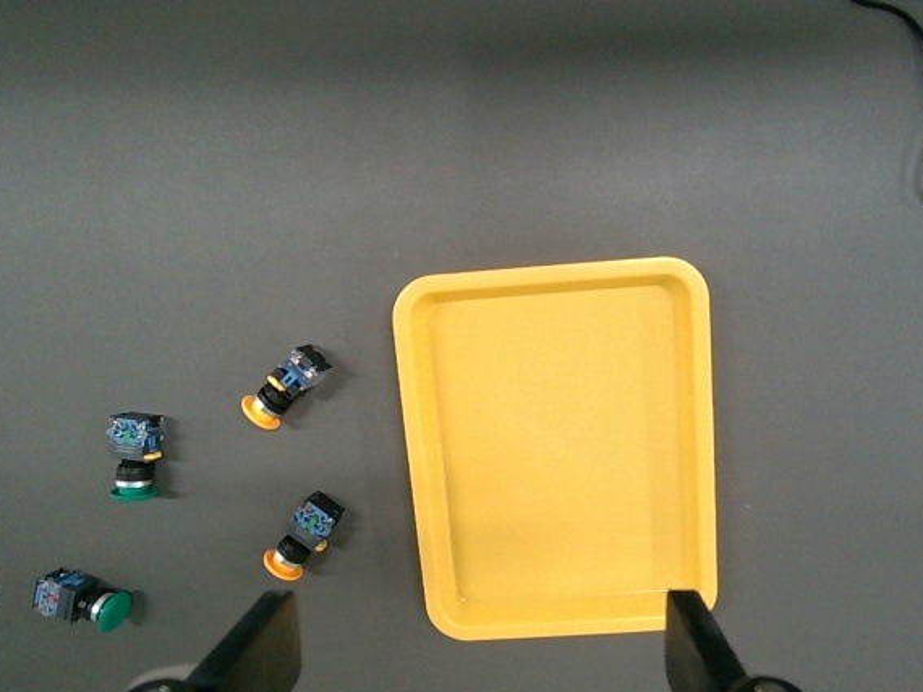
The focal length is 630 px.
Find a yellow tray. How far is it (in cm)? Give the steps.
Pixel: (556, 384)
Opposite edges: (547, 267), (574, 634)
Span in pixels = √((574 - 547)² + (634 - 267)²) = 368 px
Real span ≈ 33.4 cm
Distance from the camera = focal length × real span / span in pixels = 630 × 33.4 / 368 = 57.2 cm
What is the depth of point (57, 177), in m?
0.556
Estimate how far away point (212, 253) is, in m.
0.561
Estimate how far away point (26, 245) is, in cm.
56.7
